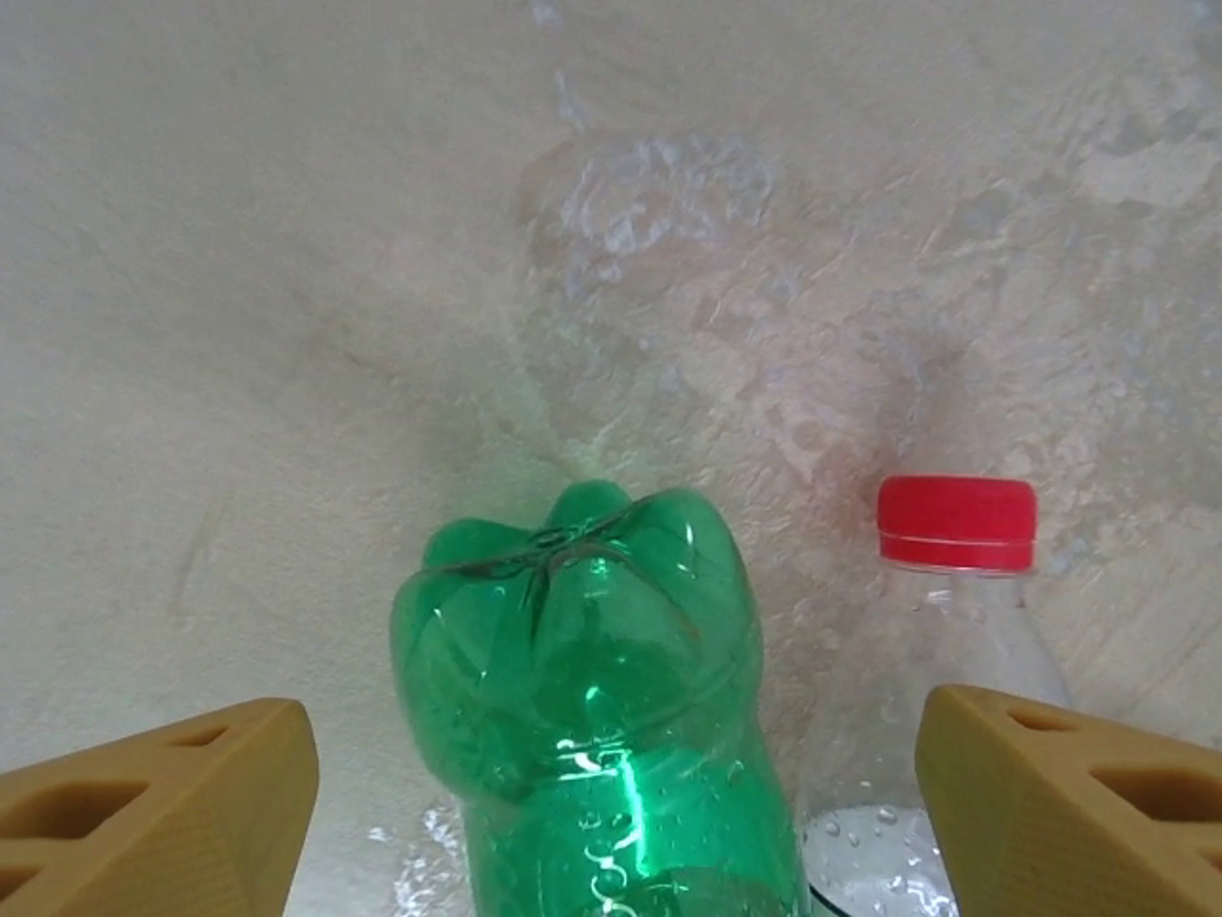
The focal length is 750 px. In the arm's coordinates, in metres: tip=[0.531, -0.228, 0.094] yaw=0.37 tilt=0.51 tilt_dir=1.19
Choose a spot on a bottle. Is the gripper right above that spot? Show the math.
Bottle: pixel (579, 658)
Going straight down, the gripper lands at: (575, 684)
Offset right in the picture: about 0.001 m
Offset up in the picture: about 0.004 m
Picture right, in the arm's axes = (cos(yaw), sin(yaw)) = (cos(0.37), sin(0.37)) = (0.932, 0.362)
Picture up, in the arm's axes = (-sin(yaw), cos(yaw)) = (-0.362, 0.932)
Move = offset right * picture right + offset up * picture up = 0.001 * (0.932, 0.362) + 0.004 * (-0.362, 0.932) = (-0.001, 0.004) m
Target = tip + move = (0.531, -0.228) + (-0.001, 0.004) = (0.530, -0.224) m
Distance to move = sqrt((-0.001)^2 + 0.004^2) = 0.004 m
Lined up (within 0.02 m)? 0.004 < 0.02, so yes
